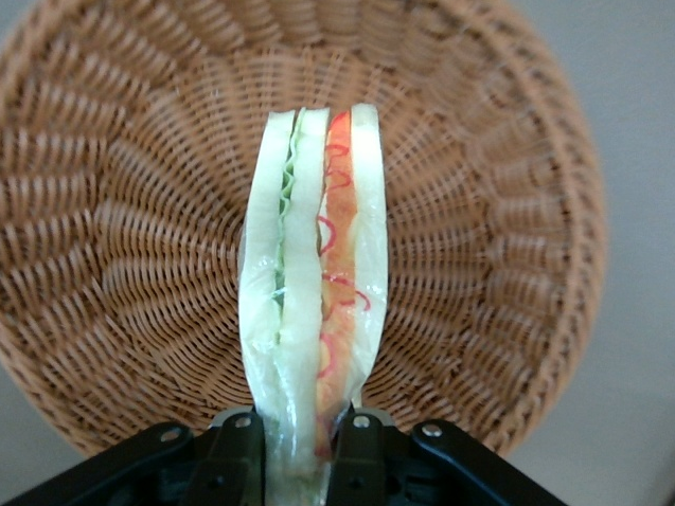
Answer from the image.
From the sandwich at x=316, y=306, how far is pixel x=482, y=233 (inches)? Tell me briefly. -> Around 4.9 inches, point to point.
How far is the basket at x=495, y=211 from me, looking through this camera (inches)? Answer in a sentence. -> The depth is 8.3 inches.
